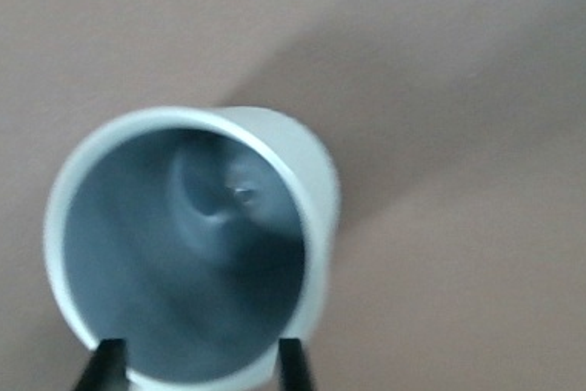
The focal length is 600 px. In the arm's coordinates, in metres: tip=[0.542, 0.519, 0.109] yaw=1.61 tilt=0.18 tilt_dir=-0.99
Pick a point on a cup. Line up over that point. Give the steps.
Cup: pixel (191, 217)
Spot straight below the gripper: (241, 262)
Offset right in the image ≈ -0.020 m
Offset up in the image ≈ 0.016 m
Image right, in the arm's axes = (cos(yaw), sin(yaw)) = (cos(1.61), sin(1.61)) = (-0.039, 0.999)
Image up, in the arm's axes = (-sin(yaw), cos(yaw)) = (-0.999, -0.039)
Move = offset right · image right + offset up · image up = -0.020 · (-0.039, 0.999) + 0.016 · (-0.999, -0.039) = (-0.015, -0.021) m
Goal = tip + move = (0.542, 0.519) + (-0.015, -0.021) = (0.527, 0.498) m
Length of the move = √((-0.015)² + (-0.021)²) = 0.026 m
Lined up to begin with (within 0.02 m)? 0.026 ≥ 0.02, so no
